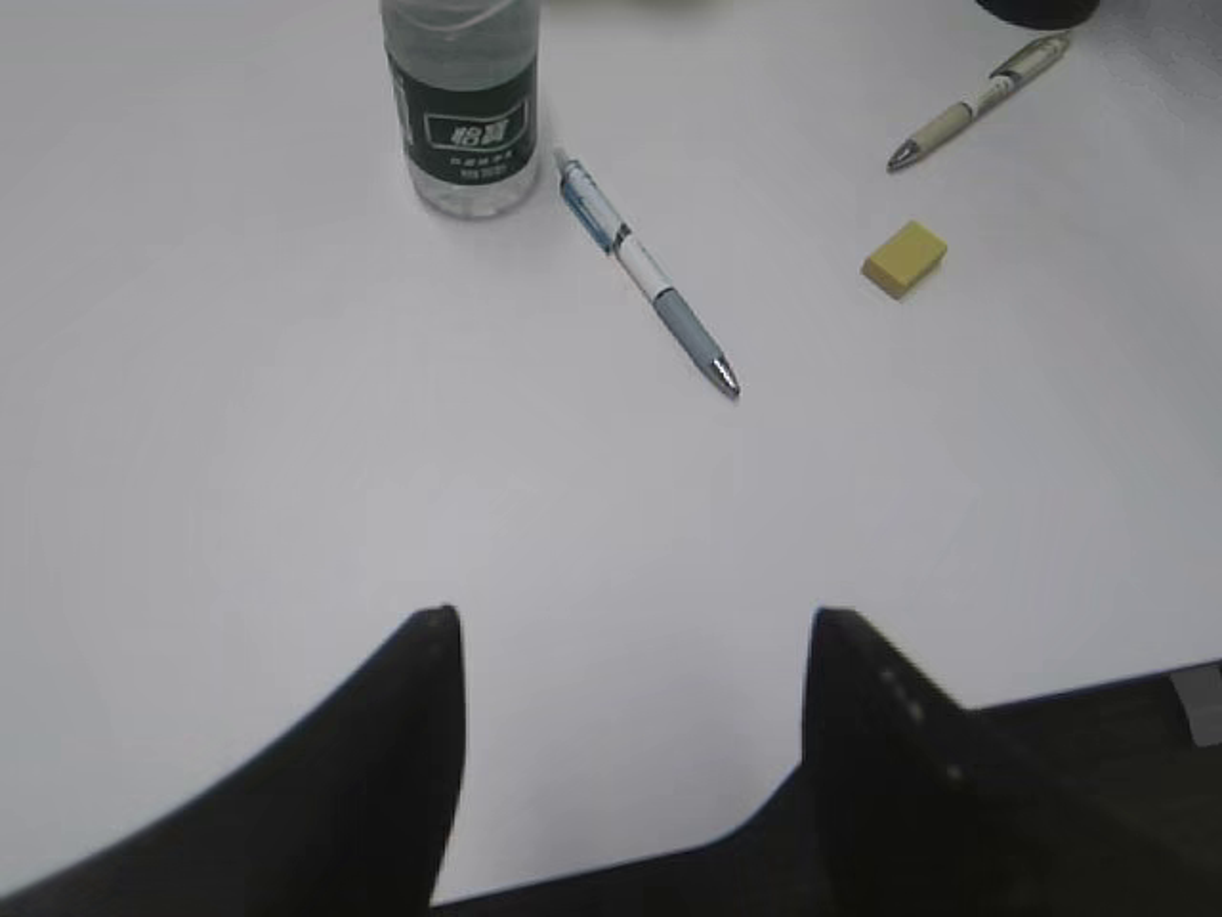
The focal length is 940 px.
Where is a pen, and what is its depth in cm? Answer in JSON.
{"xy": [587, 201], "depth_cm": 42.3}
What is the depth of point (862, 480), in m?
0.375
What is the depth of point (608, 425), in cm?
37.9
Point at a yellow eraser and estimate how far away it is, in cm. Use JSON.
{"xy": [913, 249], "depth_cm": 41.9}
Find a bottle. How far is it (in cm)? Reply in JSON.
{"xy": [461, 56], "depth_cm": 33.6}
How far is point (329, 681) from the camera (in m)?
0.326
